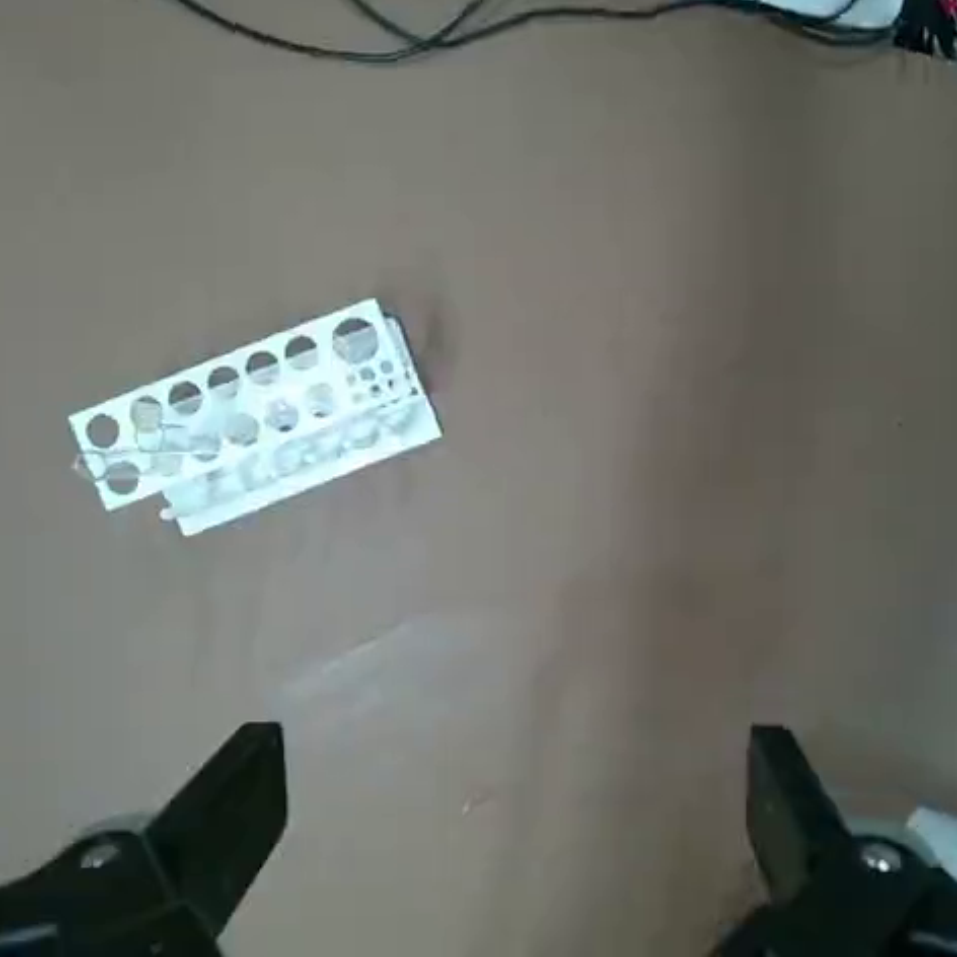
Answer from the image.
the 3d offset from hand to the white test-tube rack at pixel column 246, row 414 in hand frame
A) left 21 cm, down 5 cm, forward 37 cm B) right 21 cm, down 5 cm, forward 37 cm C) left 21 cm, up 5 cm, forward 37 cm D) right 21 cm, up 5 cm, forward 37 cm
Answer:
C) left 21 cm, up 5 cm, forward 37 cm
